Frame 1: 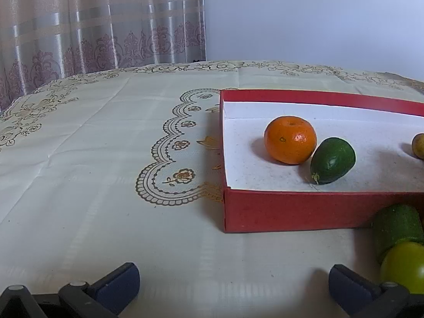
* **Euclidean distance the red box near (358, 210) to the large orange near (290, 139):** 8.3 centimetres
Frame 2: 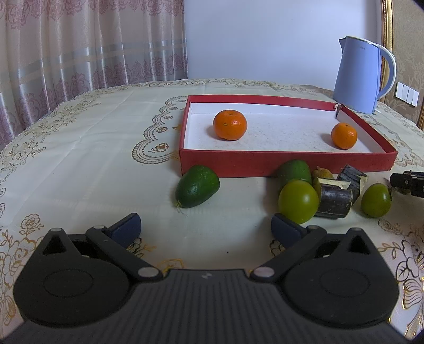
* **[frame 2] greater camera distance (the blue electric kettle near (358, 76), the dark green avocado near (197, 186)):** the blue electric kettle
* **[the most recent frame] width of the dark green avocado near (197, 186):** 2.9 centimetres
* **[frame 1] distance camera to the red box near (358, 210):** 16.6 centimetres
